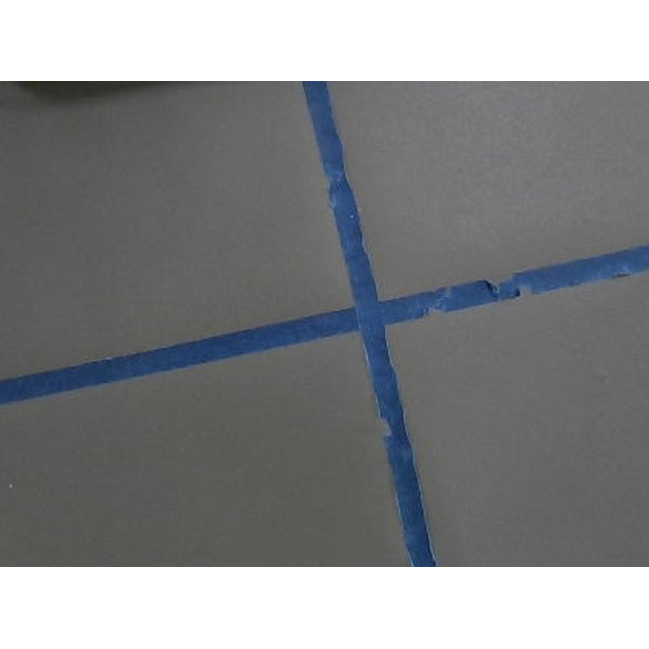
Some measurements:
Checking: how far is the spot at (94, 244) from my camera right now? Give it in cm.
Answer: 29.8 cm
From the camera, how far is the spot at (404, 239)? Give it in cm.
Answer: 28.9 cm
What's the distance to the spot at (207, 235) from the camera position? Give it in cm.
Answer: 29.5 cm
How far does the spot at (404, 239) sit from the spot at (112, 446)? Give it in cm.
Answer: 14.3 cm
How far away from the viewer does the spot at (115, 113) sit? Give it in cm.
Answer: 31.1 cm
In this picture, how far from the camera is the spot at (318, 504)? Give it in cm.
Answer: 26.7 cm
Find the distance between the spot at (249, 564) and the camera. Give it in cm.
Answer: 26.3 cm
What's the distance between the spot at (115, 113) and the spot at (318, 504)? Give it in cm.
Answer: 18.8 cm
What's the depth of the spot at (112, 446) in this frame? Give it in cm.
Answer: 27.8 cm
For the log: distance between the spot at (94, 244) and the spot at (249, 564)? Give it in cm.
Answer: 14.6 cm
